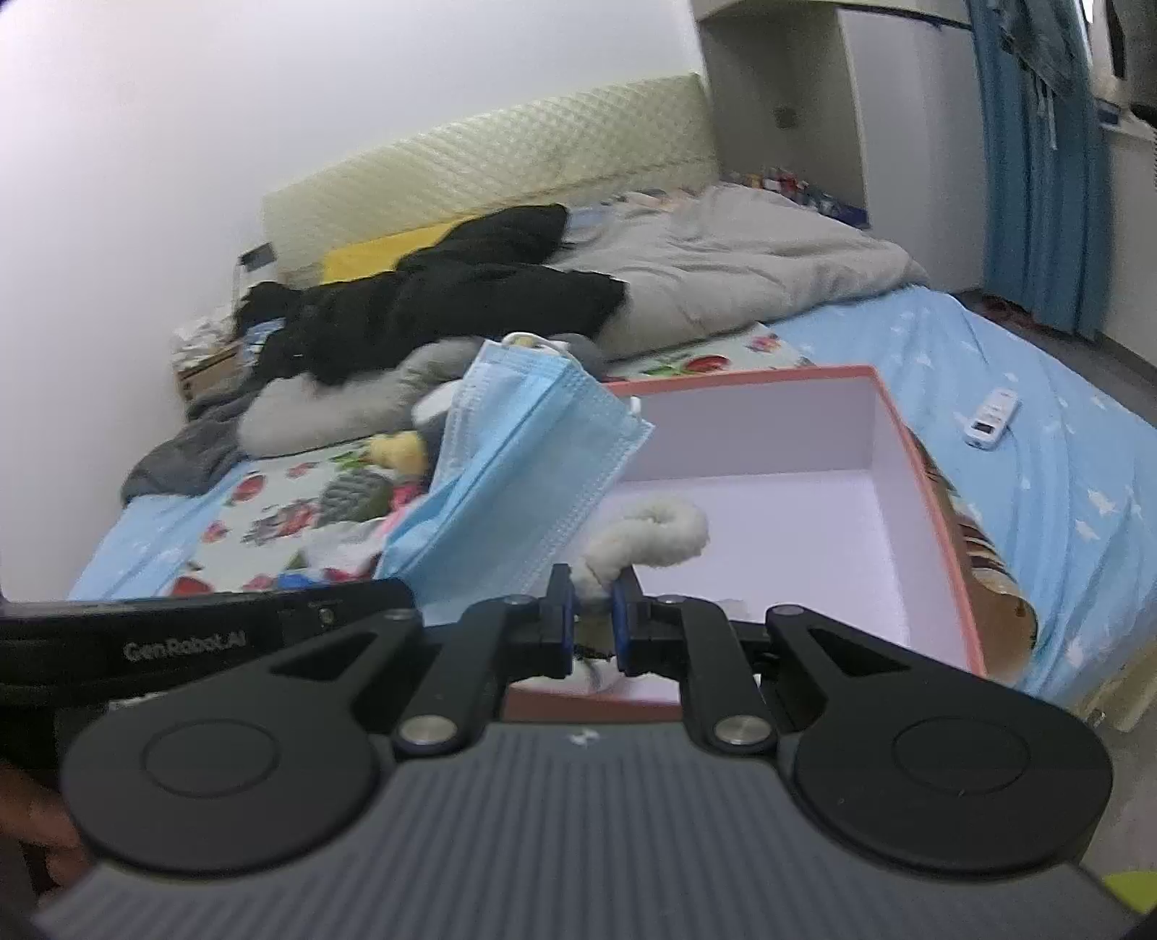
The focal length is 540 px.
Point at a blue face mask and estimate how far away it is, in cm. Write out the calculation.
Pixel: (536, 445)
Endpoints: (414, 594), (582, 369)
Size in pixels = √((582 - 414)² + (594 - 369)²) = 281 px
Actual size ≈ 10.7 cm
Depth = focal length · actual size / size in pixels = 540 · 10.7 / 281 = 20.6 cm
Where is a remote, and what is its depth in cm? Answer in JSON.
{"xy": [994, 416], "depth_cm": 49.8}
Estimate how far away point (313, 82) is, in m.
1.595
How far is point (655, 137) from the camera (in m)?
1.844
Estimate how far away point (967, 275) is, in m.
1.874
